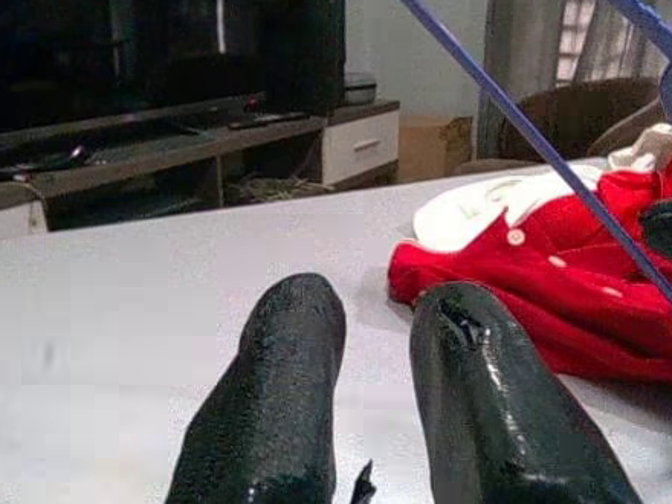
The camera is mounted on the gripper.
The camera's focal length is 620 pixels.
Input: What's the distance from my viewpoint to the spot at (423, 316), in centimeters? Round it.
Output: approx. 9 cm
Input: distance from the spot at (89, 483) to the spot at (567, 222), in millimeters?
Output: approx. 431 mm
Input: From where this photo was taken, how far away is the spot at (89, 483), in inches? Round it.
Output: approx. 11 in
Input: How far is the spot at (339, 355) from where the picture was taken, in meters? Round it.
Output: approx. 0.09 m
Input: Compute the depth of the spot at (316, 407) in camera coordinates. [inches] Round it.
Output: approx. 3 in
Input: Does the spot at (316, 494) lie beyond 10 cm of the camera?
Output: no
